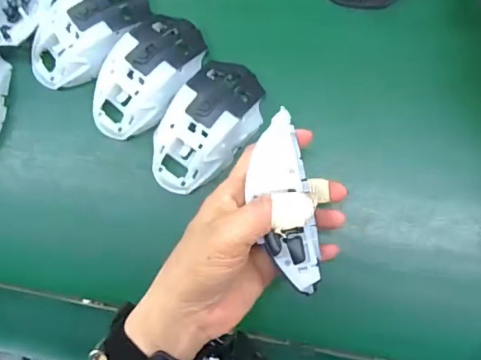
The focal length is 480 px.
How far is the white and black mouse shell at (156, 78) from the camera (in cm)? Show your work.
Endpoints: (186, 19), (100, 133)
Actual span: about 12.0 cm
Apparent span = sqrt((186 - 100)^2 + (133 - 19)^2) = 143 px
Distance = focal length * actual span / apparent span = 480 * 12.0 / 143 = 40.3 cm
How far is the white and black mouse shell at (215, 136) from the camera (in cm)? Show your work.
Endpoints: (255, 75), (157, 182)
Actual span: about 11.8 cm
Apparent span = sqrt((255 - 157)^2 + (182 - 75)^2) = 145 px
Distance = focal length * actual span / apparent span = 480 * 11.8 / 145 = 39.1 cm
